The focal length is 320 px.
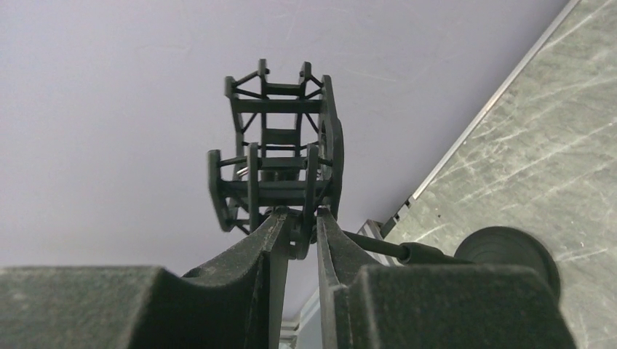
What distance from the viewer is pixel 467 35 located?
1.301ft

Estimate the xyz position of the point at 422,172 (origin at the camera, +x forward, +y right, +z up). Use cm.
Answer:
(51.3, 17.6, 0.1)

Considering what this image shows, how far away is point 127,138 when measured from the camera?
0.38 m

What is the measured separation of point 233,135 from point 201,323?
378 millimetres

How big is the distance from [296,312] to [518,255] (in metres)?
0.47

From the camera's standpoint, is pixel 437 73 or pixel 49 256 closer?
pixel 437 73

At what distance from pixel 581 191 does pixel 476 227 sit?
112mm

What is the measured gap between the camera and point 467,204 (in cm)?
40.4

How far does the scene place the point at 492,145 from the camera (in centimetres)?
39.7

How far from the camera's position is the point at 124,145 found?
38.5 centimetres

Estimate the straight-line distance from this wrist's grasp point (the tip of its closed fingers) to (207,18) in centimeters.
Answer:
27.1

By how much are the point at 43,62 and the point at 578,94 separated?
556 mm

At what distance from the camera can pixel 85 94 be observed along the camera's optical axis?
34.2 centimetres

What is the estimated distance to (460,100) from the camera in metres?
0.45

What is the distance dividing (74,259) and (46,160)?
18.0cm

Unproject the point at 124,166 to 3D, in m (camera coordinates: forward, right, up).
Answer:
(0.401, -0.242, 0.009)

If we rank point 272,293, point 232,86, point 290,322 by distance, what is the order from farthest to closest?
point 290,322 > point 232,86 > point 272,293

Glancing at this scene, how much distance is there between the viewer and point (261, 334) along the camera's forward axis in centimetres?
7.5

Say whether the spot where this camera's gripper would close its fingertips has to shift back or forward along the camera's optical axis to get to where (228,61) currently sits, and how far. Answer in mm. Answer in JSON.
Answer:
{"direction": "forward", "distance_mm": 204}

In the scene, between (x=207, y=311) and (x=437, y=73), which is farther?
(x=437, y=73)

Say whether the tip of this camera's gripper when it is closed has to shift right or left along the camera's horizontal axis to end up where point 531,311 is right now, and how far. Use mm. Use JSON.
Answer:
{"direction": "right", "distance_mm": 27}

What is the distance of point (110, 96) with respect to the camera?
1.143 ft

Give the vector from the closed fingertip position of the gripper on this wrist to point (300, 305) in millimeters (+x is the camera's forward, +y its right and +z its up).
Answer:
(501, -23, -254)

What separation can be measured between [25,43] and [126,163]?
0.15 metres

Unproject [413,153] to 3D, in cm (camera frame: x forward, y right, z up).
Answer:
(48.7, 15.4, 3.1)

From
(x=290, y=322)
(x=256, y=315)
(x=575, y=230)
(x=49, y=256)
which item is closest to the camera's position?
(x=256, y=315)

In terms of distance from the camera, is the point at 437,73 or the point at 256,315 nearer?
the point at 256,315
